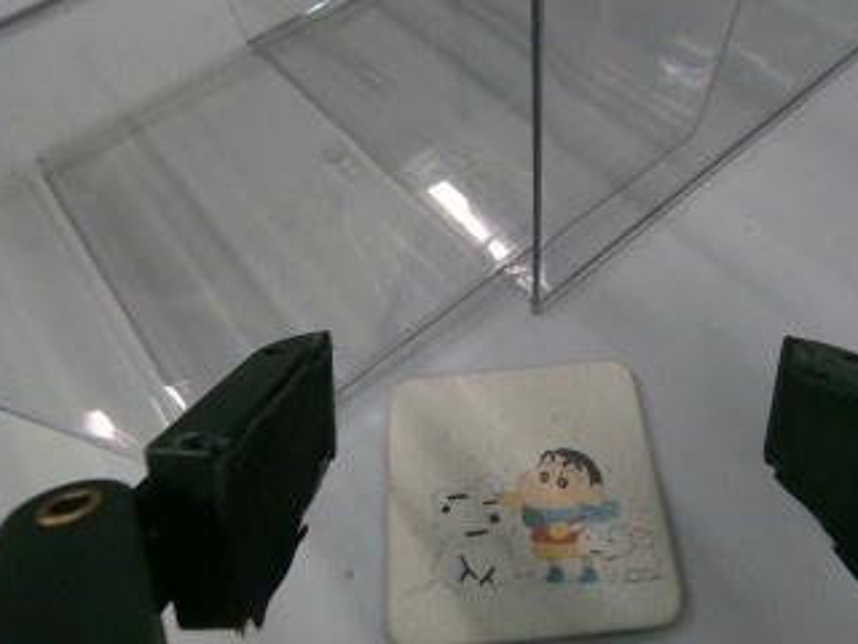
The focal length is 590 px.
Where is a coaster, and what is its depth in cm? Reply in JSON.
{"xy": [529, 543], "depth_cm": 12.0}
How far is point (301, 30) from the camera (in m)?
0.217
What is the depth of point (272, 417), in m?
0.073
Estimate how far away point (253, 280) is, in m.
0.164
